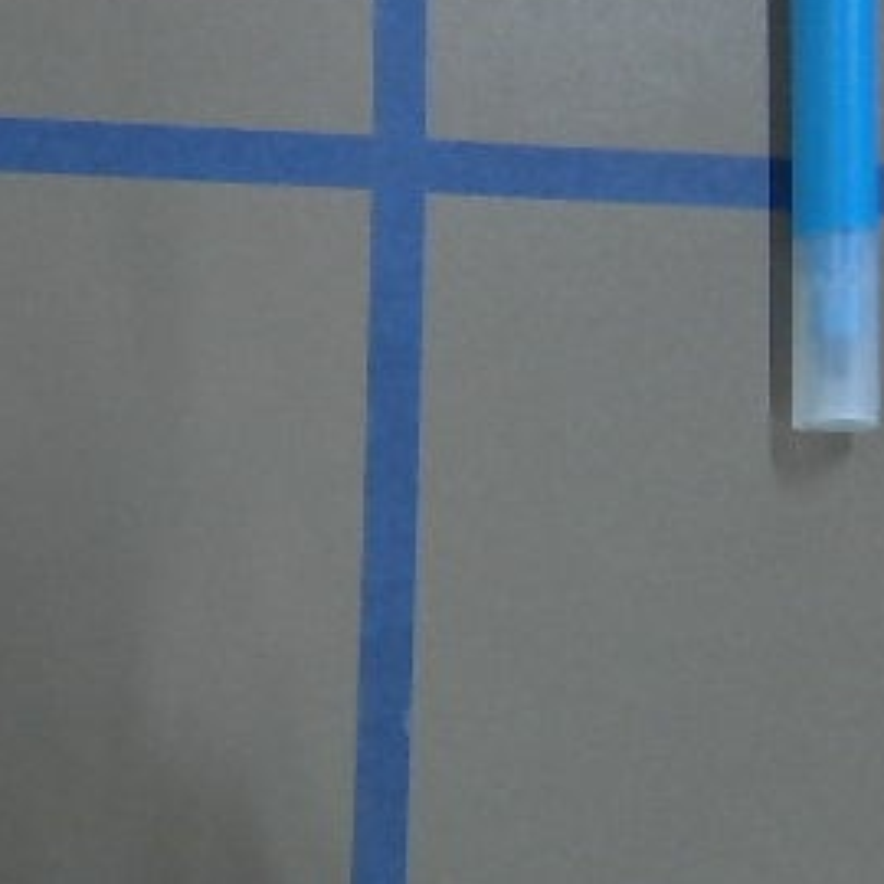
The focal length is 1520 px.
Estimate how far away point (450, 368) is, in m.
0.281
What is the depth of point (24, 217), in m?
0.276
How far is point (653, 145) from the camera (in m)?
0.285
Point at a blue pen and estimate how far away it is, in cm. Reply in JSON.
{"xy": [836, 57], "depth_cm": 27.7}
